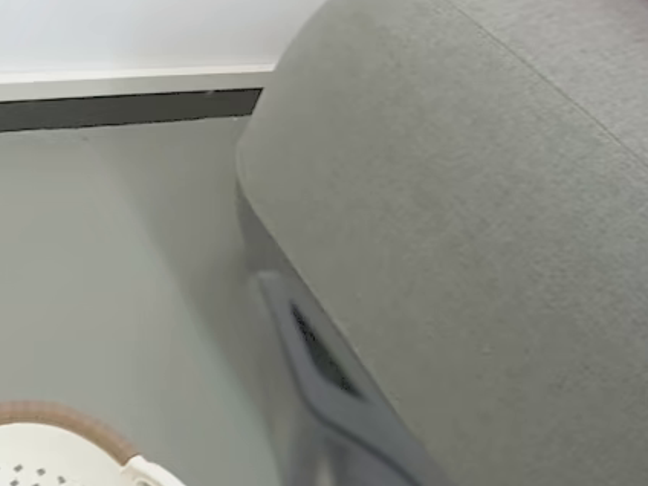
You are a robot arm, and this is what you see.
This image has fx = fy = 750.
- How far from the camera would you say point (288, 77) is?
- approx. 59.7cm
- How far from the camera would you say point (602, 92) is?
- approx. 48.0cm
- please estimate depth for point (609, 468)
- approx. 44.8cm
